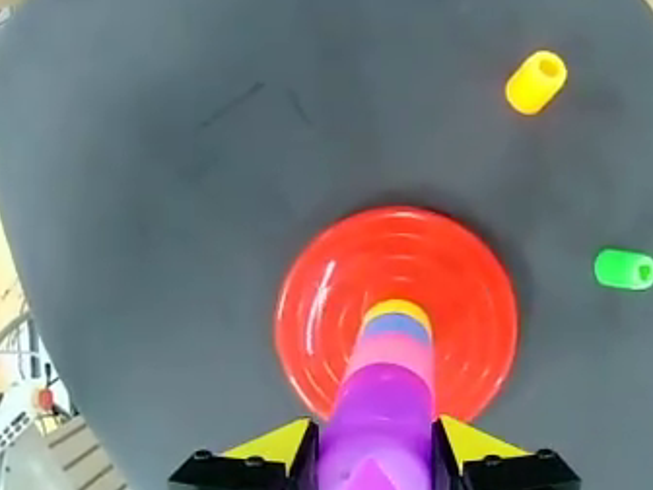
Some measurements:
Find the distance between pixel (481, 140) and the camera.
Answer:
0.271 m
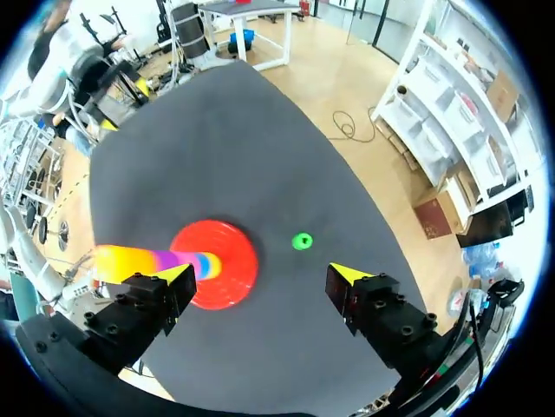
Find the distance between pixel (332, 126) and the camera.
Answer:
1.310 m
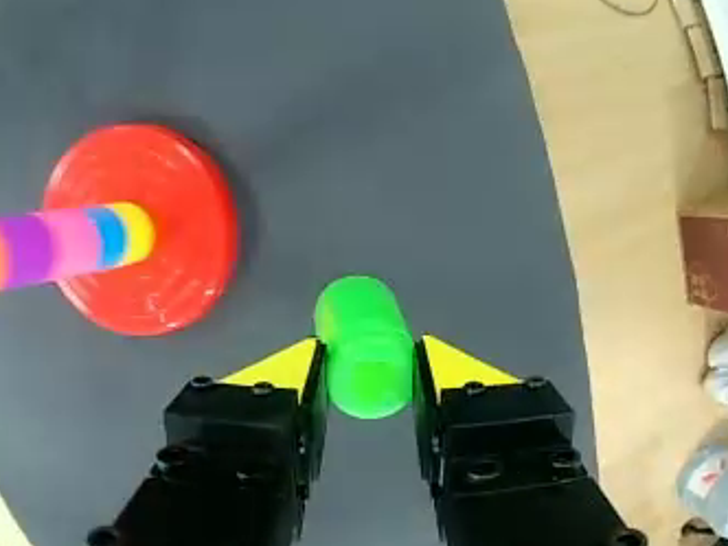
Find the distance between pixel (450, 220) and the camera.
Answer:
0.375 m
